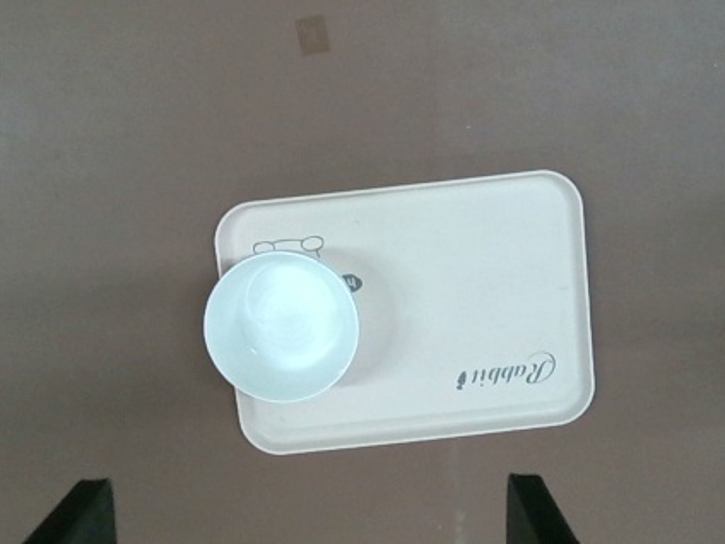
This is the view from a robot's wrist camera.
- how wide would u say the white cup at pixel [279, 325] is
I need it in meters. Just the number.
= 0.120
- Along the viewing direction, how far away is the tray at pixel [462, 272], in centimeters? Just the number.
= 56.1
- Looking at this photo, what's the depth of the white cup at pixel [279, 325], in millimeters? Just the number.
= 553
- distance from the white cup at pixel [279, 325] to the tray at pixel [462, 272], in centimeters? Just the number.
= 16.0
